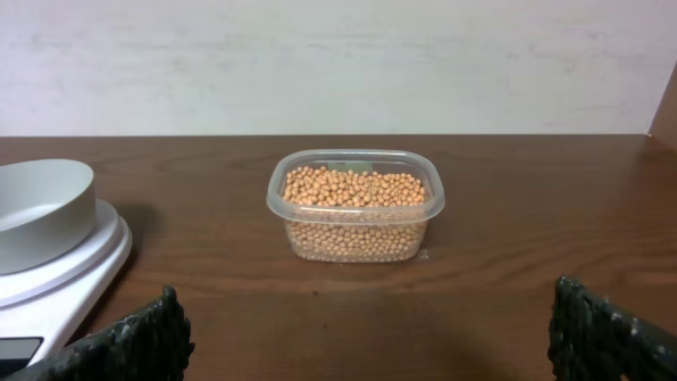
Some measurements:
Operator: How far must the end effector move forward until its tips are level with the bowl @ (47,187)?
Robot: The bowl @ (47,187): 22.3 centimetres.
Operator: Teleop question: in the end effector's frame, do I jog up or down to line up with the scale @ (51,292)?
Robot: Move the gripper down.
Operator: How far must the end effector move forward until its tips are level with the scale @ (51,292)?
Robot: The scale @ (51,292): 14.7 centimetres.
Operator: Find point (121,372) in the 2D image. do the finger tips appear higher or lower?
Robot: The finger tips are higher in the 2D image.
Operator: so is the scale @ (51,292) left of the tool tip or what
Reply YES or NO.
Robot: YES
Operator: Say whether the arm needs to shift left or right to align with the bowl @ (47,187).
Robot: It's left for the bowl @ (47,187).
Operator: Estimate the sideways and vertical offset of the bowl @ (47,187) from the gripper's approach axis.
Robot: Move the gripper 28.0 centimetres left and 5.9 centimetres down.
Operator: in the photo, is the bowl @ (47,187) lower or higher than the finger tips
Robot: In the photo, the bowl @ (47,187) appears higher than the finger tips.
